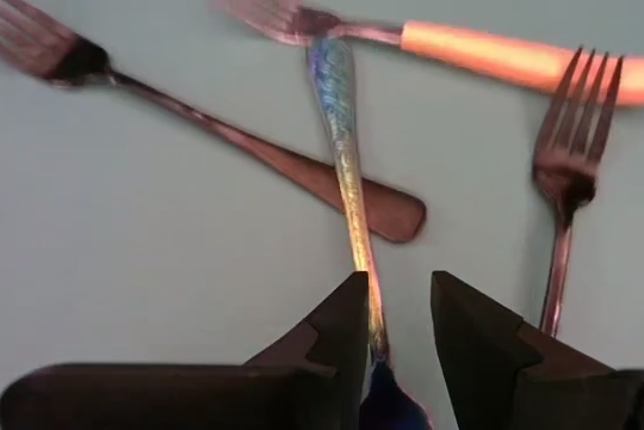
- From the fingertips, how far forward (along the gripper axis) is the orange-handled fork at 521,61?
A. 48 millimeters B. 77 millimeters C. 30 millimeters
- B
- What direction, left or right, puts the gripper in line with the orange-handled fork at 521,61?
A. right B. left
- A
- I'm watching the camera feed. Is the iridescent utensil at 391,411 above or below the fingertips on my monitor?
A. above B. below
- B
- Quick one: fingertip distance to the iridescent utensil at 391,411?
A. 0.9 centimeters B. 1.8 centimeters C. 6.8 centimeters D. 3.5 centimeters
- D
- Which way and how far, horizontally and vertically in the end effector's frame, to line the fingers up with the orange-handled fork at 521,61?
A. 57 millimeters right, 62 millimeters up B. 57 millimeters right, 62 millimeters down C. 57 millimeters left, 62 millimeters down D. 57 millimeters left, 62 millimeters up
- A
